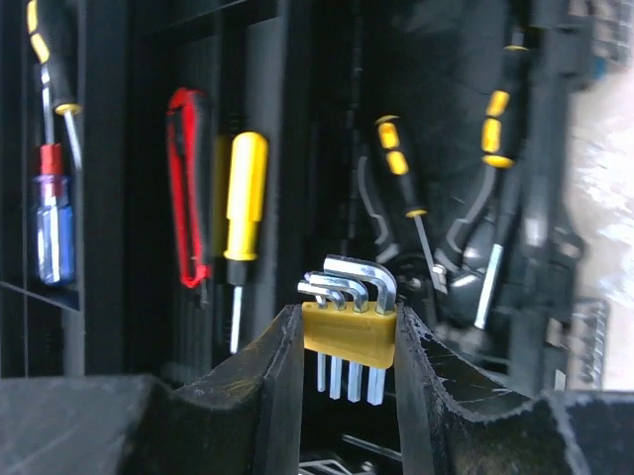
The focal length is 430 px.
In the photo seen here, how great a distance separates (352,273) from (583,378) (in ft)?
0.767

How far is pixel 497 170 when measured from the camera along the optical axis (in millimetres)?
298

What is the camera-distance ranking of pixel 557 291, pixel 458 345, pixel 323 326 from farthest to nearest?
pixel 458 345 > pixel 557 291 > pixel 323 326

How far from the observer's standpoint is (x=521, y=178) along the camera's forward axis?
28.9 cm

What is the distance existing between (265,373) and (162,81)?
305mm

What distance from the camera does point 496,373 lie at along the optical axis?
307mm

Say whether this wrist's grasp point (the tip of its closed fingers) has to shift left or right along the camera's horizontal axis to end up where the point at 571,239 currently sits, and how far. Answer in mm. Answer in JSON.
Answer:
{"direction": "right", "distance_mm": 114}

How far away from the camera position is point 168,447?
46 mm

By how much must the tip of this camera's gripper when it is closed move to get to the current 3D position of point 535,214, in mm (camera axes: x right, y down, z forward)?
(98, -40, 61)

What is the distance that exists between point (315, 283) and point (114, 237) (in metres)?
0.201

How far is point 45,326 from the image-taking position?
1.180 feet

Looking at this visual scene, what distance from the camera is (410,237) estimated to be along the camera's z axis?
35.0cm

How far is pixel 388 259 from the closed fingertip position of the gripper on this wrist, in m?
0.218

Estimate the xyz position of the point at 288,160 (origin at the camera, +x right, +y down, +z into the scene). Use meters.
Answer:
(-0.017, -0.047, 0.269)

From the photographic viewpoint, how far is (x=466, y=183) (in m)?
0.328

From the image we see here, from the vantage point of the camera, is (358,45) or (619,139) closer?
(619,139)

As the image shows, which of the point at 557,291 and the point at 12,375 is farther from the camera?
the point at 12,375

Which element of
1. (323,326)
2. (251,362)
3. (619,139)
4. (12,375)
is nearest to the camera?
(251,362)

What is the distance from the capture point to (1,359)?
38.0cm

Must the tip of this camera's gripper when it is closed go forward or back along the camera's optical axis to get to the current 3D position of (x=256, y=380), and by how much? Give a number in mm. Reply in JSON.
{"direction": "back", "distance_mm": 65}

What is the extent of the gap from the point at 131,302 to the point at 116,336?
0.081 ft

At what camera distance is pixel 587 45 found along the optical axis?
7.74 inches

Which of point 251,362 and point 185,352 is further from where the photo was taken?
point 185,352

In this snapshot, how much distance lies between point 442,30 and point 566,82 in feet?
0.540

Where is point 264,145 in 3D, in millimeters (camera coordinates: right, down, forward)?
(-32, -58, 280)

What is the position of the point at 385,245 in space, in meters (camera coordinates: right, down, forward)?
(0.058, 0.007, 0.359)
